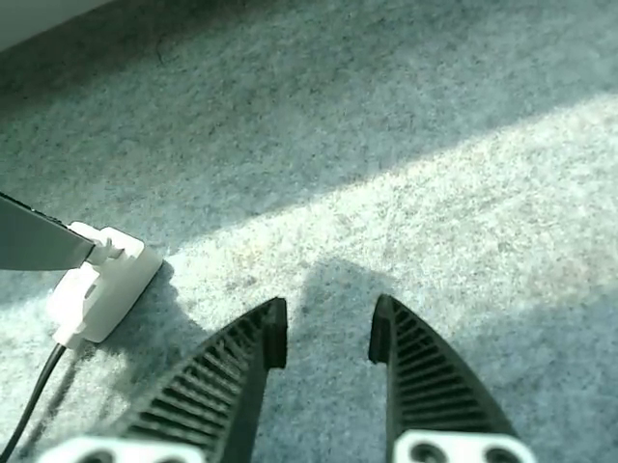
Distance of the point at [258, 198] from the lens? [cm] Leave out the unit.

22.1

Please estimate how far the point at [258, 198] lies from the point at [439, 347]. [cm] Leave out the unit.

13.8

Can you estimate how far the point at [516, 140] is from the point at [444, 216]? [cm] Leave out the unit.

4.9

